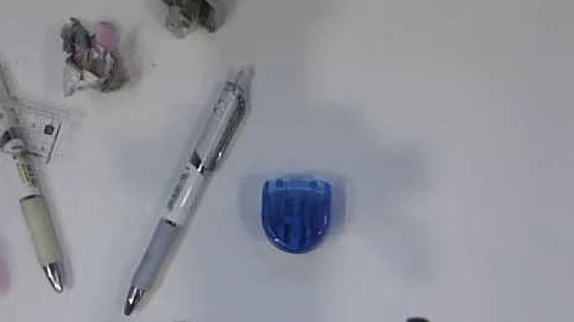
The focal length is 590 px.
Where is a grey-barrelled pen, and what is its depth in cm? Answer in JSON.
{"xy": [229, 111], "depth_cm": 33.0}
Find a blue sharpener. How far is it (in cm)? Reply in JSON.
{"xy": [297, 202], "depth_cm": 31.3}
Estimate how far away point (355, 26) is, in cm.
33.8
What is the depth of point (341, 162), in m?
0.329
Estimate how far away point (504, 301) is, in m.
0.311
